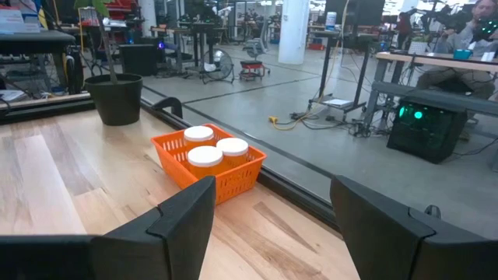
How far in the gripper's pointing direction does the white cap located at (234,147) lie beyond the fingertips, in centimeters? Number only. 23.5
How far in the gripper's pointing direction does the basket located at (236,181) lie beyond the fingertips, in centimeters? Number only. 20.5
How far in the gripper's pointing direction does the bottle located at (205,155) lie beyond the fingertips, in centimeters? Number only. 20.7
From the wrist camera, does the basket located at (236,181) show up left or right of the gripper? left
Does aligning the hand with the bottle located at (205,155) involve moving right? no
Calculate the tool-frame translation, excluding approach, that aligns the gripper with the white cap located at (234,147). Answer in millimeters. 33 left, 77 down
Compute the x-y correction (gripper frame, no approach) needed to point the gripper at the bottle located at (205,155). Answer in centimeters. 6.9 left, 7.8 down
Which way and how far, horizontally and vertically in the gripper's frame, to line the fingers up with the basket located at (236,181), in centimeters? 2.9 left, 11.5 down
